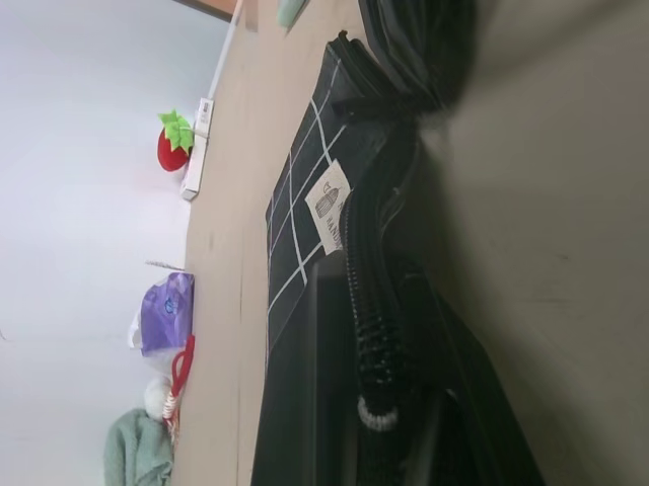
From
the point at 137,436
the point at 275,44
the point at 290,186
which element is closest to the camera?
the point at 290,186

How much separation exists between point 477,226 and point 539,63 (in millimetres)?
42

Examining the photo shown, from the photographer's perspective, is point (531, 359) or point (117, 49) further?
point (117, 49)

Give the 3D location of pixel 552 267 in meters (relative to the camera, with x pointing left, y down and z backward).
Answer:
(-0.048, 0.005, -0.082)

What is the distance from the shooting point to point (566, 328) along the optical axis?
77 millimetres

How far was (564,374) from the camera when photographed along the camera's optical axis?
0.075m

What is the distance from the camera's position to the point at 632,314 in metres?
0.069

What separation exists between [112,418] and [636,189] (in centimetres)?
65.5

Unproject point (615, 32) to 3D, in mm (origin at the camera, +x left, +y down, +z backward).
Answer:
(-62, -45, -83)

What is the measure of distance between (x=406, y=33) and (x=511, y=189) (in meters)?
0.055

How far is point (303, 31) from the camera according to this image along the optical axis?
0.976 feet

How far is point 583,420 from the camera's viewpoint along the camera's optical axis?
71 mm

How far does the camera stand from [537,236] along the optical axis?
0.087 m

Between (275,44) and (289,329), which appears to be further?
(275,44)

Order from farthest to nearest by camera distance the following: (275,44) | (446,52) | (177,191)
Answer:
(177,191) > (275,44) > (446,52)

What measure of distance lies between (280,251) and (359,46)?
95mm

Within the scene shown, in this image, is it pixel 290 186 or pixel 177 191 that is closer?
pixel 290 186

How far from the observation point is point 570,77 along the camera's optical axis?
0.292 feet

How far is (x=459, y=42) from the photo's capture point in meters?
0.113

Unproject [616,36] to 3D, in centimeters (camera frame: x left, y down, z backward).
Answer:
(-6.2, -4.4, -8.2)

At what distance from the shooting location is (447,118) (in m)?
0.116

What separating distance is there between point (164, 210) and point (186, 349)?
1.156 ft
